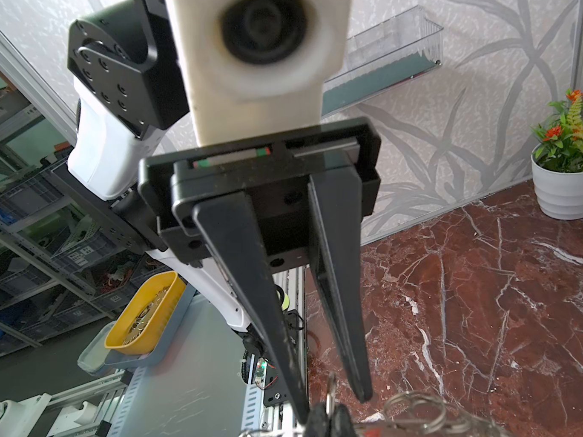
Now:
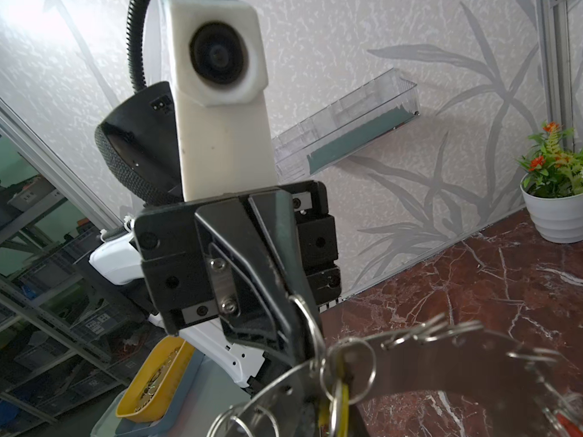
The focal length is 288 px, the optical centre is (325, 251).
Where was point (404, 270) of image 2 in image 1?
[400, 231]
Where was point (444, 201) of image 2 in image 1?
[449, 164]
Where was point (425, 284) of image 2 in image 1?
[420, 247]
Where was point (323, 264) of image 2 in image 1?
moved
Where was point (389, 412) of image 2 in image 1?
[374, 363]
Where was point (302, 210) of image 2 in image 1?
moved
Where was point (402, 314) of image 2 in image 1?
[395, 274]
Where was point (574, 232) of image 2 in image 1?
[574, 209]
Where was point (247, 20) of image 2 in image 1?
moved
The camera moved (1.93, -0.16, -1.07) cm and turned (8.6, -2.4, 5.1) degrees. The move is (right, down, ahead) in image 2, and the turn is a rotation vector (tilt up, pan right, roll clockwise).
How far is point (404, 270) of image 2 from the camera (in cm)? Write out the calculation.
In image 1: (400, 231)
Lens distortion: small
With the camera's turn undone = (400, 231) rotated by (-8.6, 2.4, -5.1) degrees = (413, 267)
Disparity in x = 413 − 404 = 9 px, too small to triangulate
Depth by eye ≈ 73.8 cm
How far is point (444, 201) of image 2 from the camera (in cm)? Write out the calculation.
In image 1: (449, 164)
Lens distortion: small
With the camera's turn undone = (449, 164) rotated by (-8.6, 2.4, -5.1) degrees = (453, 197)
Disparity in x = 453 − 444 = 9 px, too small to triangulate
Depth by eye ≈ 75.5 cm
